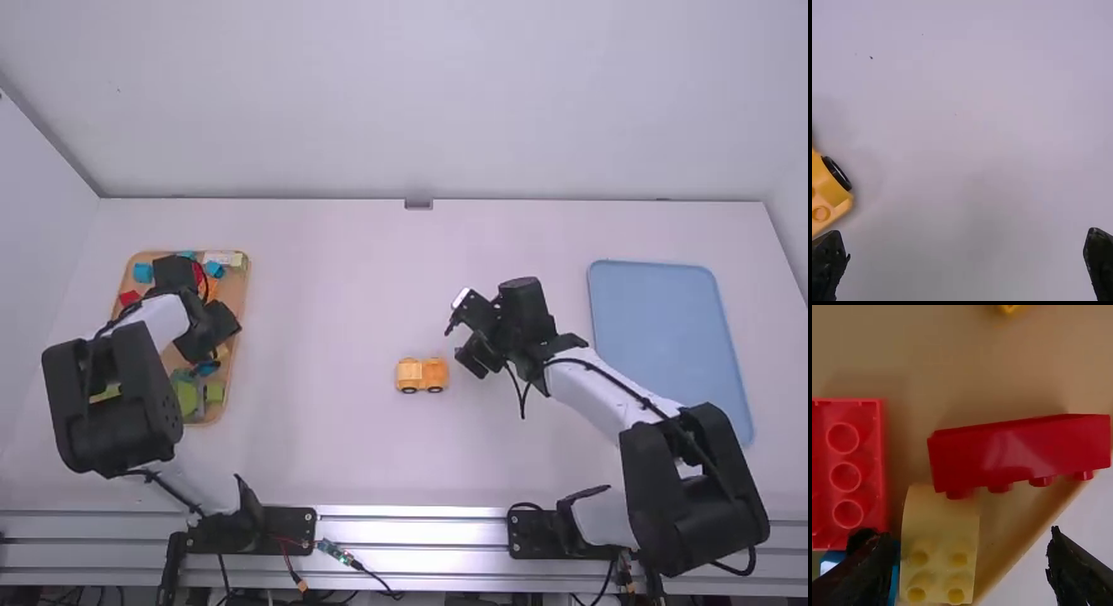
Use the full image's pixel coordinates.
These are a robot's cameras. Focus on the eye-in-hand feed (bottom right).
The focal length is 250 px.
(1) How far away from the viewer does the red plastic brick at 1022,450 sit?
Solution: 3.4 inches.
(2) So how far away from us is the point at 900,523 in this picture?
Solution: 4.8 inches.
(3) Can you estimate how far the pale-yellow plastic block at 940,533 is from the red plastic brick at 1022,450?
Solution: 1.8 inches.
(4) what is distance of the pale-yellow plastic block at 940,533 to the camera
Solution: 3.9 inches.
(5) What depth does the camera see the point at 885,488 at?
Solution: 4.1 inches.
